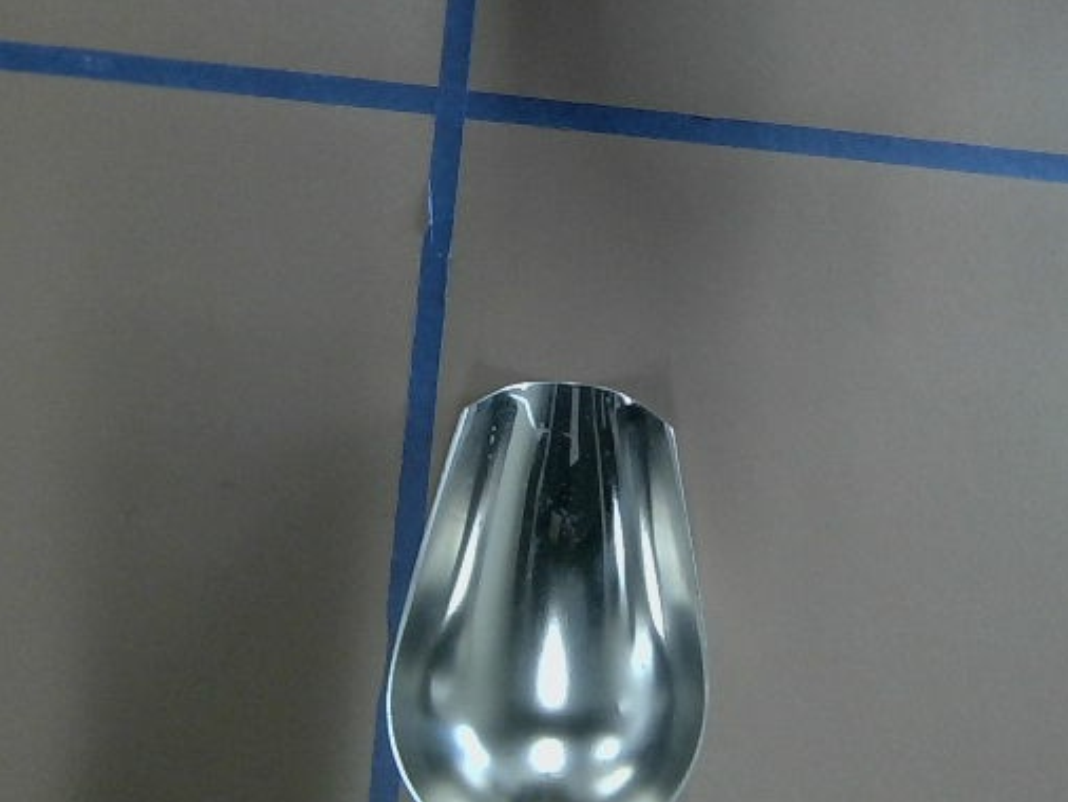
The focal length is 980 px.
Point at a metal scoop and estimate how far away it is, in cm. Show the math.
Position in the image: (547, 689)
Endpoints: (404, 611), (703, 661)
Size in the image = sqrt((703 - 404)**2 + (661 - 611)**2) = 303 px
True size ~ 9.9 cm
Depth = focal length * true size / size in the image = 980 * 9.9 / 303 = 32.0 cm
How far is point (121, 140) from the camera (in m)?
0.331
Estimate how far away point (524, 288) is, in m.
0.339
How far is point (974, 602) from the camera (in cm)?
34.6
